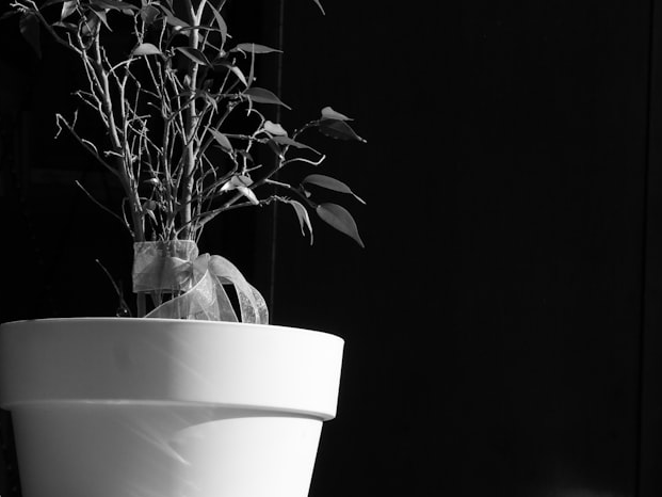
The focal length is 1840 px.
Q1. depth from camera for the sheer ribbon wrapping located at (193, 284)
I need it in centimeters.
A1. The sheer ribbon wrapping located at (193, 284) sits about 109.1 cm away.

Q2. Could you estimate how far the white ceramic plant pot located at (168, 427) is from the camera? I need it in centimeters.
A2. I'd say 101.9 cm.

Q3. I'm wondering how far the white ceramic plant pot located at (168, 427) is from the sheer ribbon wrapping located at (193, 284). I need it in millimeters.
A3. Looks like 109 mm.

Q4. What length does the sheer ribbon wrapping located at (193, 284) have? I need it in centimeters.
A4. 8.5 cm end to end.

